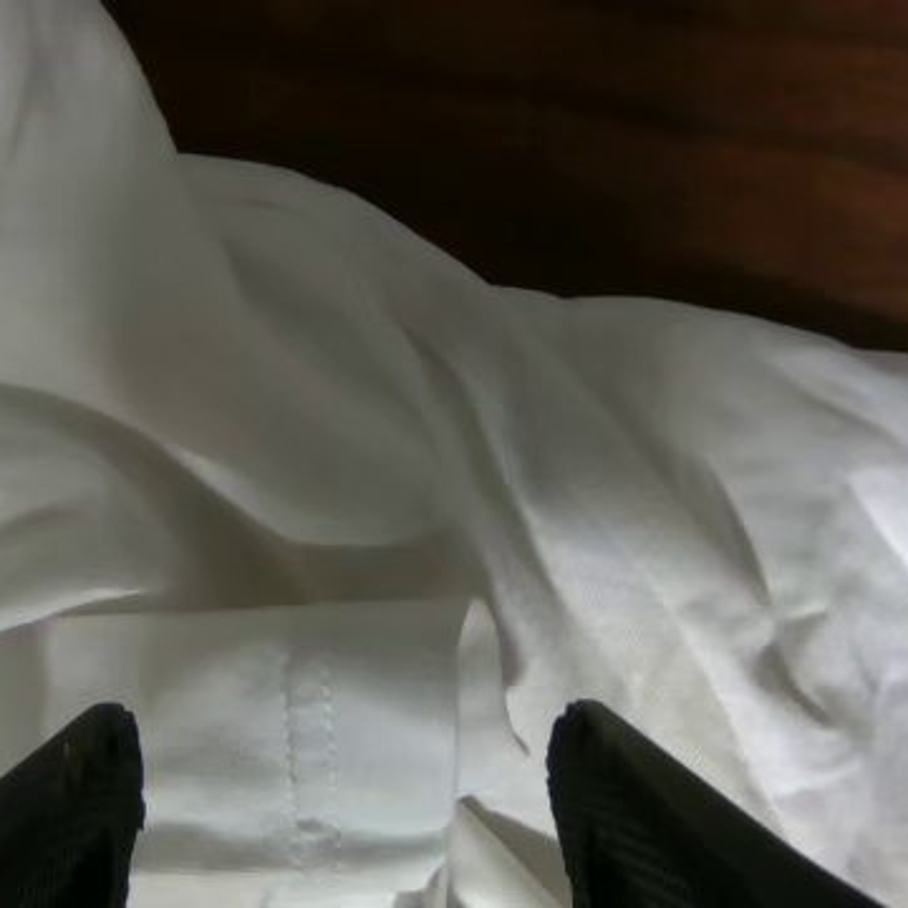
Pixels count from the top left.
Input: How far left or right of the fingertips is the white fabric seen at column 102, row 430?
Output: About 3.2 cm to the left.
Input: How far away from the viewer does the white fabric seen at column 102, row 430 sit?
Output: Roughly 11.1 cm.
Input: According to the camera on the gripper, do we move up or down to point at the white fabric seen at column 102, row 430?
Output: Needs to go up.
